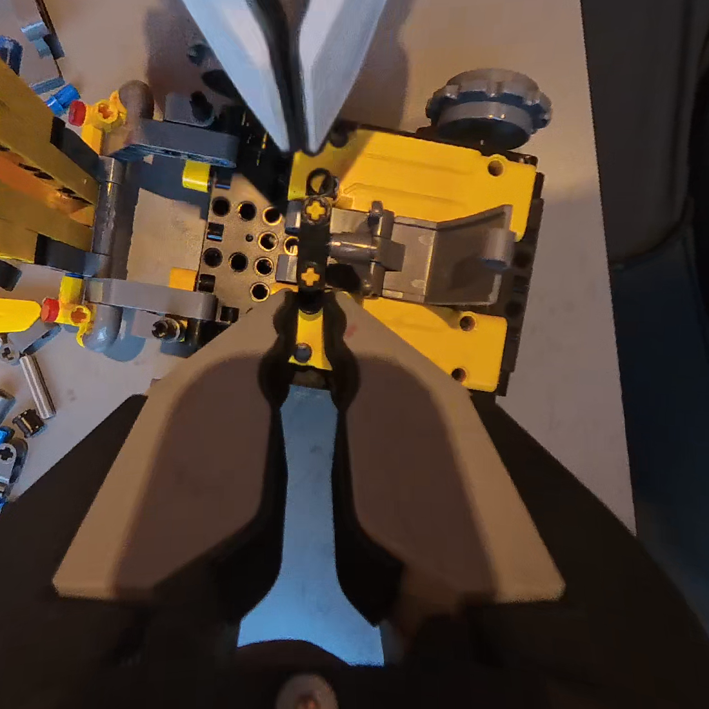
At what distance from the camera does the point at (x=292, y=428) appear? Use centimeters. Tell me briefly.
The depth of the point at (x=292, y=428) is 19.3 cm.

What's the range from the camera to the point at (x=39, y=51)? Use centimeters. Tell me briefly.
The depth of the point at (x=39, y=51) is 17.2 cm.

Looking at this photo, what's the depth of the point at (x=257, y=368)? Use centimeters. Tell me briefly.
In camera coordinates, the point at (x=257, y=368) has a depth of 10.1 cm.

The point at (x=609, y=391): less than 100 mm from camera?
No

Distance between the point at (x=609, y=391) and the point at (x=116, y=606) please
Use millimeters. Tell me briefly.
The Euclidean distance from the point at (x=609, y=391) to the point at (x=116, y=606) measures 196 mm.

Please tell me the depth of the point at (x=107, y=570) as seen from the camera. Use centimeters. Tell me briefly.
Along the camera's viewing axis, the point at (x=107, y=570) is 6.4 cm out.

